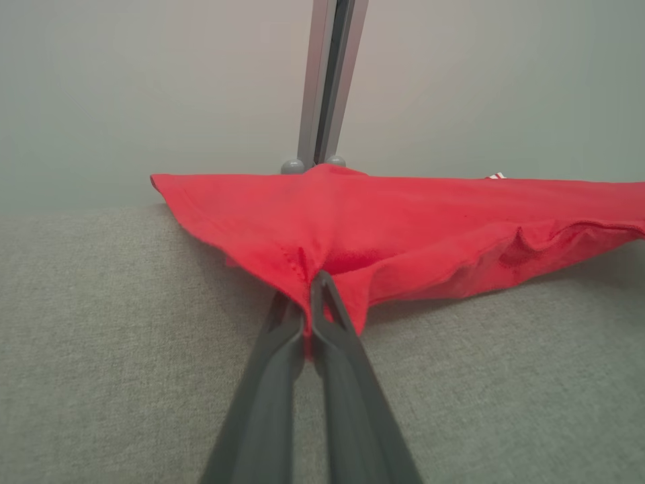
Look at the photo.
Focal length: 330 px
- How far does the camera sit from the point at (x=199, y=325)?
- 16.8 centimeters
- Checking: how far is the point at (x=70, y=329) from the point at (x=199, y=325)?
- 6.4 centimeters
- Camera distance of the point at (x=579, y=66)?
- 55.6 centimeters
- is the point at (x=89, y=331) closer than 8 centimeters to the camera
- no
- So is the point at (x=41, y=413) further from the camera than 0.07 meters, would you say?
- yes
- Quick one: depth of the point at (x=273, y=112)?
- 47.8 centimeters
